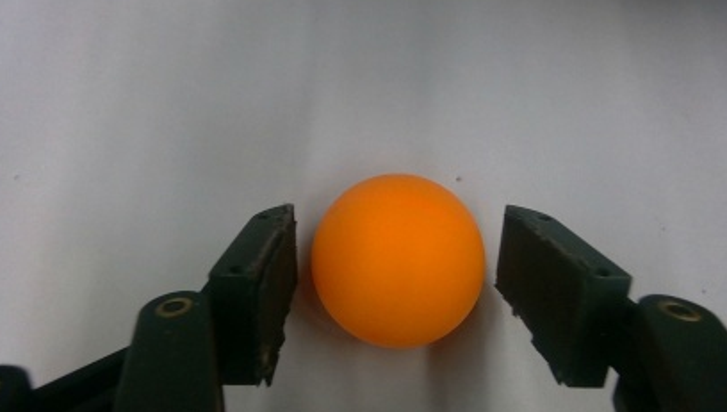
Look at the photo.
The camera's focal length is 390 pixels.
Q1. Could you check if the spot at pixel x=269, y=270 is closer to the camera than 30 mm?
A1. no

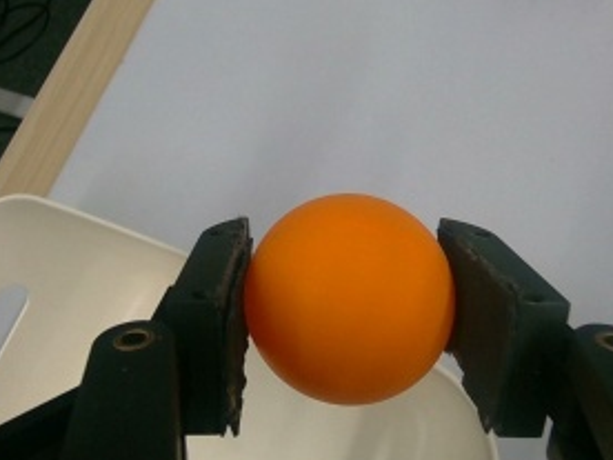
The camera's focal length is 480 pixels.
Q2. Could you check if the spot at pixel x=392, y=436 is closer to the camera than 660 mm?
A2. yes

